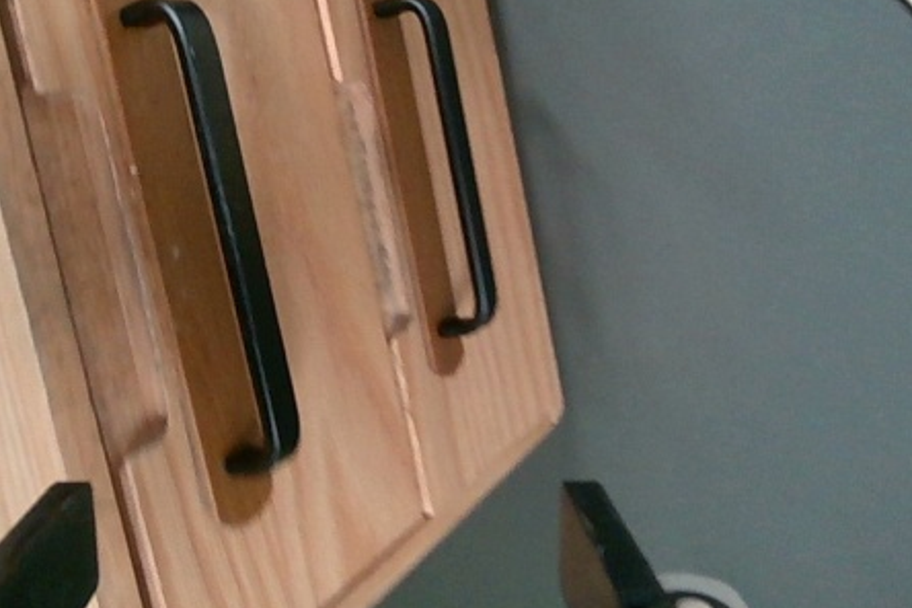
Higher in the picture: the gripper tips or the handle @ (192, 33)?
the handle @ (192, 33)

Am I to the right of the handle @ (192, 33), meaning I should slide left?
yes

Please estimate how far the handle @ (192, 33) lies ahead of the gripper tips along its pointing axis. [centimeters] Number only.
10.9

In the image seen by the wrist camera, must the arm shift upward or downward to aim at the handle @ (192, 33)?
up

